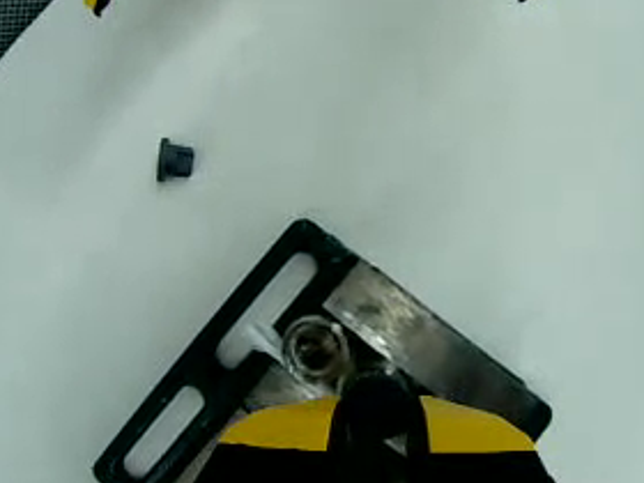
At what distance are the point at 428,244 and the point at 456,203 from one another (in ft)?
0.069

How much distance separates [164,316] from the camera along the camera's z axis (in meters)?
0.193

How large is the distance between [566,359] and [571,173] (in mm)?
83

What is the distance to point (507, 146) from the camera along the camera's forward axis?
7.85 inches

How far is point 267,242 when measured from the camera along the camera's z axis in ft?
0.643

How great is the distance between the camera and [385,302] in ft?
0.497

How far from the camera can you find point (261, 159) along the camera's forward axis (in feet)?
0.656

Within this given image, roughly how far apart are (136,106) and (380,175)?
113 millimetres

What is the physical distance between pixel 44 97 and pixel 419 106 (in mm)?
180

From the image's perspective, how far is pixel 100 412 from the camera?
18.9cm

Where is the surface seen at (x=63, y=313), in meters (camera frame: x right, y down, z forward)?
(-0.114, 0.035, 0.194)

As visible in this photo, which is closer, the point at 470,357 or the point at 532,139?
the point at 470,357

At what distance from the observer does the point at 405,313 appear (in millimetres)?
151

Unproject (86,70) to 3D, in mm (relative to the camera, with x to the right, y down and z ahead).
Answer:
(-116, -78, 206)

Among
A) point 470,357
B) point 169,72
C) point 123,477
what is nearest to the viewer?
point 470,357

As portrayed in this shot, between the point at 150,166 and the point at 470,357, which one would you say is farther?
the point at 150,166

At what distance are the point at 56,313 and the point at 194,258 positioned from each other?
71mm

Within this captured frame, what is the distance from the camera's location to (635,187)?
0.196 meters

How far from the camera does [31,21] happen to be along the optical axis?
23.2 cm

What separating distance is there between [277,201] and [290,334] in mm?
70

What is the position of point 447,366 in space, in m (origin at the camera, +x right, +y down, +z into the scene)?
(0.039, 0.041, 0.148)

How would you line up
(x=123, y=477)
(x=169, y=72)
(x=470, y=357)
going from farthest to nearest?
(x=169, y=72), (x=123, y=477), (x=470, y=357)
